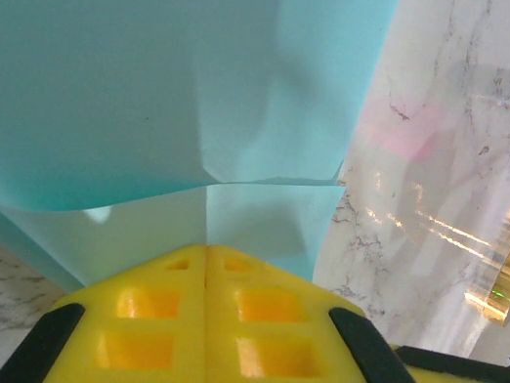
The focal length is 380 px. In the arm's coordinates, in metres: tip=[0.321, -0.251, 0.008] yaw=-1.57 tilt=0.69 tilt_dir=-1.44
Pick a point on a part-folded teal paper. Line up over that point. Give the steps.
Part-folded teal paper: at (167, 67)
Going straight down, the gripper lands at: (205, 266)
Offset right in the image ≈ -0.009 m
Offset up in the image ≈ 0.051 m
Image right, in the arm's axes = (cos(yaw), sin(yaw)) = (cos(-1.57), sin(-1.57)) = (0.001, -1.000)
Image up, in the arm's axes = (-sin(yaw), cos(yaw)) = (1.000, 0.001)
Move = offset right × image right + offset up × image up = -0.009 × (0.001, -1.000) + 0.051 × (1.000, 0.001) = (0.051, 0.009) m
Goal = tip + move = (0.321, -0.251) + (0.051, 0.009) = (0.372, -0.242) m
Distance to move = √(0.051² + 0.009²) = 0.052 m
Lined up to begin with (within 0.02 m)? 0.052 ≥ 0.02, so no
